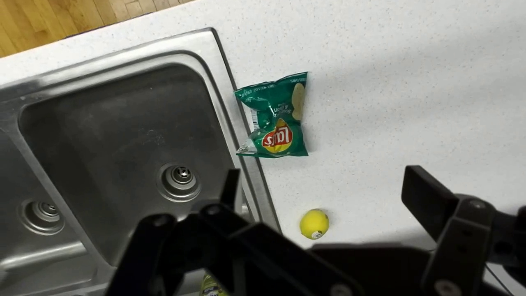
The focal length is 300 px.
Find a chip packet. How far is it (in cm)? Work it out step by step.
Pixel: (283, 106)
Opposite edges: (270, 81), (274, 158)
Apparent size = sqrt((274 - 270)^2 + (158 - 81)^2) = 77 px
Physical size ≈ 12.8 cm
Depth = focal length * physical size / apparent size = 300 * 12.8 / 77 = 49.9 cm
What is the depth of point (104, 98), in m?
0.652
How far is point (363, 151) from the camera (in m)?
0.579
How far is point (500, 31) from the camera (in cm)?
49.7
